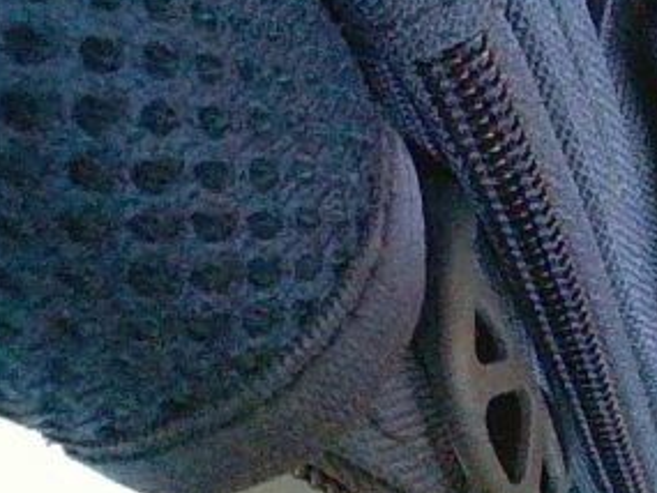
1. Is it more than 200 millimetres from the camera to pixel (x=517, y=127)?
no
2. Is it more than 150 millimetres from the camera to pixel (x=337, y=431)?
no
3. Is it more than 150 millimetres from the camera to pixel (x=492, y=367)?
no
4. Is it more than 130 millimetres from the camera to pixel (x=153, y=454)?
no
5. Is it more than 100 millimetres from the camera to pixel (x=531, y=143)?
no
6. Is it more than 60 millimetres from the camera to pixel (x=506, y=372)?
yes
